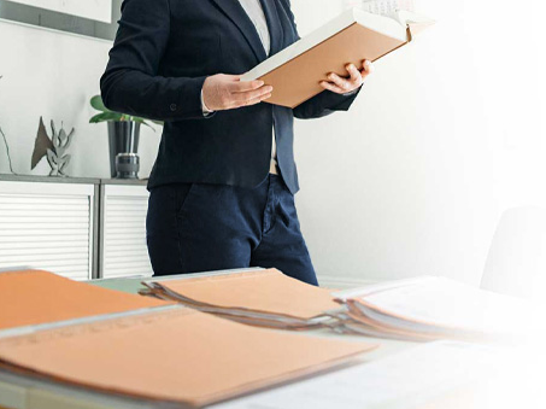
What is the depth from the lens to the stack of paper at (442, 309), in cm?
69.3
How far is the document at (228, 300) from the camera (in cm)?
80.4
